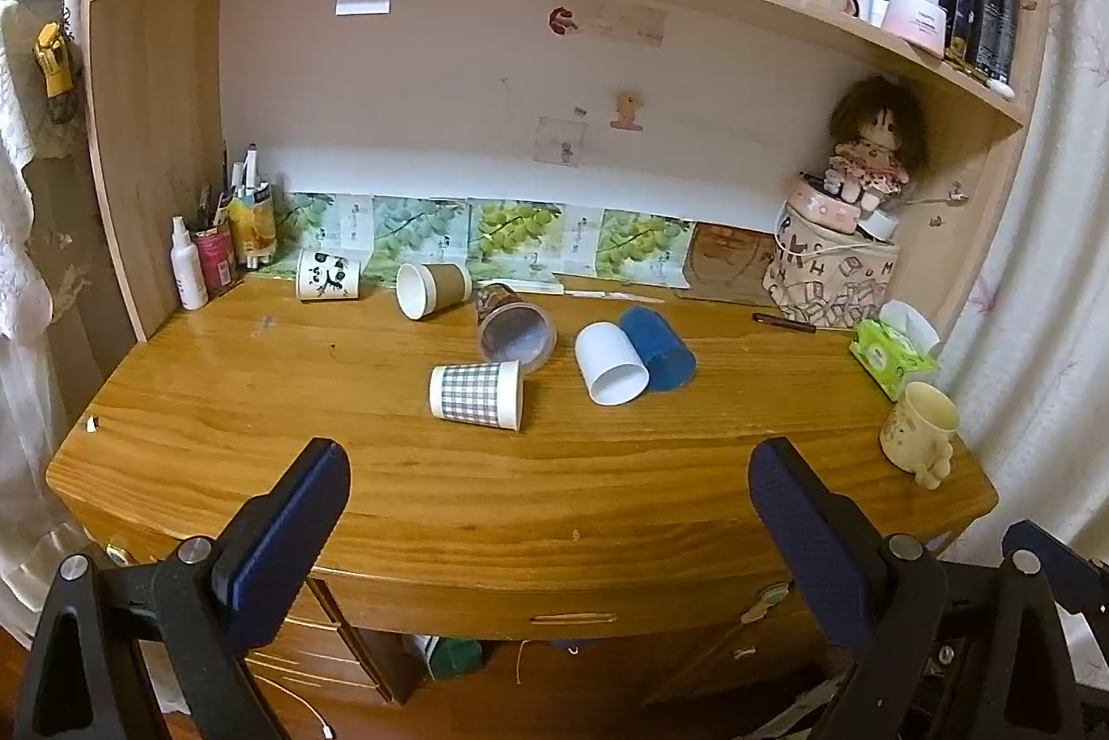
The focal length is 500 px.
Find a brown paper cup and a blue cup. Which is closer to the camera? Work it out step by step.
Brown paper cup: pixel (432, 289), depth ≈ 60.9 cm
Blue cup: pixel (659, 346), depth ≈ 54.1 cm
Depths: 54.1 < 60.9
Closer: blue cup
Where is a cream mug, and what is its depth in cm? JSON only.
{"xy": [918, 429], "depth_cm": 44.2}
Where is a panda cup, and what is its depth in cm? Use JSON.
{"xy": [329, 275], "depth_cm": 61.4}
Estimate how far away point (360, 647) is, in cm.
49.9
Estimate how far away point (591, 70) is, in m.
0.66
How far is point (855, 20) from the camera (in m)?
0.35
